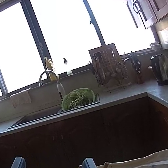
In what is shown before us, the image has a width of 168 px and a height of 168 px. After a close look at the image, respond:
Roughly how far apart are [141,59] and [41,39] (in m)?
1.12

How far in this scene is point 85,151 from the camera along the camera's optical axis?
119.9cm

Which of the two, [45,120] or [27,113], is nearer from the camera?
[45,120]

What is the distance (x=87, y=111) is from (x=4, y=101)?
44.18 inches

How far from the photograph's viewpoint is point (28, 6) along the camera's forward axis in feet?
6.10

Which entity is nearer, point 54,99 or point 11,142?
point 11,142

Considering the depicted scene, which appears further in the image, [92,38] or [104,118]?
[92,38]

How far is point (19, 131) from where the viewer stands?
1.20 meters

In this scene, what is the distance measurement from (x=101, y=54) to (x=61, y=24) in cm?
68.5

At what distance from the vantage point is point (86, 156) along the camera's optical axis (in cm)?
120.5

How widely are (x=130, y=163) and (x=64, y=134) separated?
0.82m

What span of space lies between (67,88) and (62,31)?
685mm

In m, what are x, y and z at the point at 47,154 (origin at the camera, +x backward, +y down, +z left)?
(-1.219, 0.561, 0.284)

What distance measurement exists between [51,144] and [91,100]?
0.47 meters

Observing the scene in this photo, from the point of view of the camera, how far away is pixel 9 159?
4.061ft

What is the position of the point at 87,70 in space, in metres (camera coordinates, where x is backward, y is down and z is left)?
(-1.691, -0.141, -0.033)

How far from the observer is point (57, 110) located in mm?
1549

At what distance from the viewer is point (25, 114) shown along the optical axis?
5.736 feet

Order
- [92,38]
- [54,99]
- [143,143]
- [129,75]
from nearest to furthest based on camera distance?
[143,143], [129,75], [54,99], [92,38]

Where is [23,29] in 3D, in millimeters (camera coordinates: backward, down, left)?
(-1907, -698, 706)

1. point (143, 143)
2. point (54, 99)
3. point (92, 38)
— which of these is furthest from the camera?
point (92, 38)

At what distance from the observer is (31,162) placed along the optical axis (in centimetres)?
123.2

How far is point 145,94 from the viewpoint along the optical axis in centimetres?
112.6
